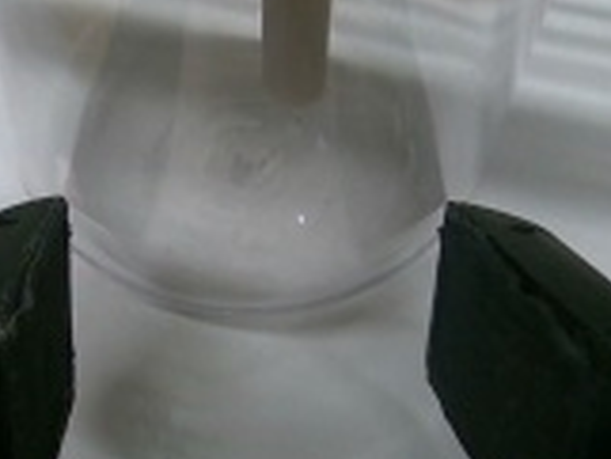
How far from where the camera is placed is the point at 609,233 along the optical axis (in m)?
0.14

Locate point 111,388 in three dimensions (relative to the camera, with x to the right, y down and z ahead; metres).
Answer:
(-0.026, 0.021, 0.107)

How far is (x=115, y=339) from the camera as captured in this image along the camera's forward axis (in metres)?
0.11

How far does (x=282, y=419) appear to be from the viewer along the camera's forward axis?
0.333 feet

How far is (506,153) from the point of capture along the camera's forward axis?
0.15 m

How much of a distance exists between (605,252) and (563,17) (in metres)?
0.06

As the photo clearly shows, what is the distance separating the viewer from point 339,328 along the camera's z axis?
4.50 inches

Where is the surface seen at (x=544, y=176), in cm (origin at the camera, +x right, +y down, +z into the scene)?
(3.9, -0.9, 14.3)

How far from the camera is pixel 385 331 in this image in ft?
0.37

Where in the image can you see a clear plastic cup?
[256, 32]

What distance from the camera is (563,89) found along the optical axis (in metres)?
0.16

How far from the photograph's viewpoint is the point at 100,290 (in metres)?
0.12
